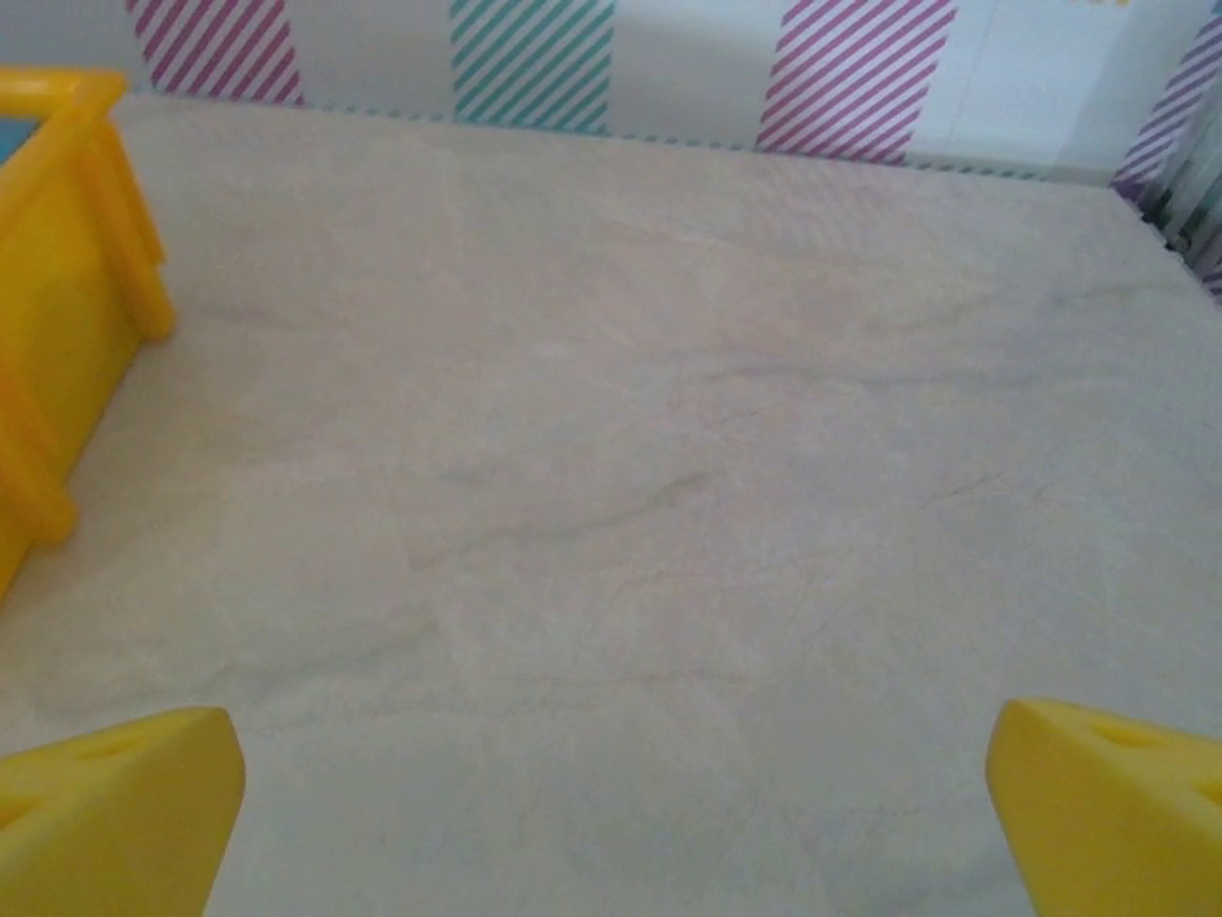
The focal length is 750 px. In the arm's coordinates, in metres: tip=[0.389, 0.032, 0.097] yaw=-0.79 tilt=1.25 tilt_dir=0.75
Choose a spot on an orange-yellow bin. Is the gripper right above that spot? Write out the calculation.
Orange-yellow bin: at (58, 308)
Going straight down, the gripper lands: below the image
Error right in the image ~ -0.151 m
Error up in the image ~ 0.136 m
Image right, in the arm's axes = (cos(yaw), sin(yaw)) = (cos(-0.79), sin(-0.79)) = (0.704, -0.710)
Image up, in the arm's axes = (-sin(yaw), cos(yaw)) = (0.710, 0.704)
Move = error right * image right + error up * image up = -0.151 * (0.704, -0.710) + 0.136 * (0.710, 0.704) = (-0.010, 0.203) m
Goal = tip + move = (0.389, 0.032) + (-0.010, 0.203) = (0.379, 0.235) m
Distance to move = sqrt((-0.010)**2 + 0.203**2) = 0.203 m
Lined up (within 0.02 m)? 0.203 >= 0.02, so no
